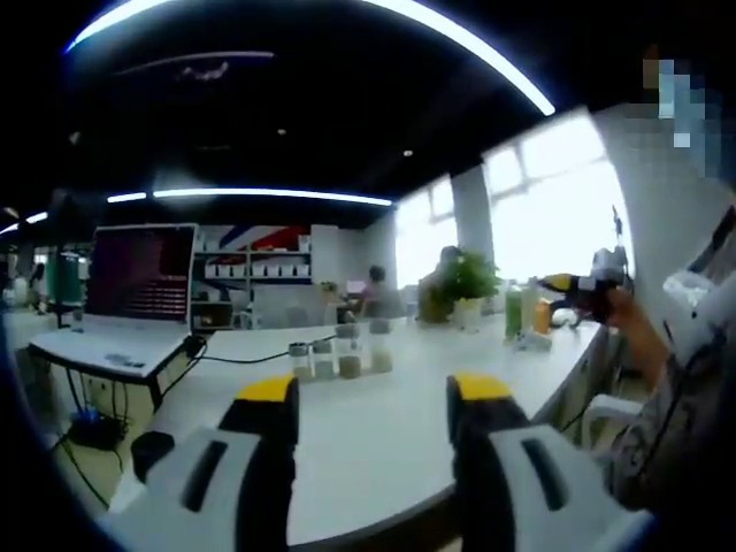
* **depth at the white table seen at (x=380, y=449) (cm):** 24.9
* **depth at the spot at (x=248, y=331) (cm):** 107.7
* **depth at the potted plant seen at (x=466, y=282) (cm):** 112.1
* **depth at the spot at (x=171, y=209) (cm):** 383.5
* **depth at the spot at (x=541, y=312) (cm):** 71.5
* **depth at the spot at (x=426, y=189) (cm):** 396.7
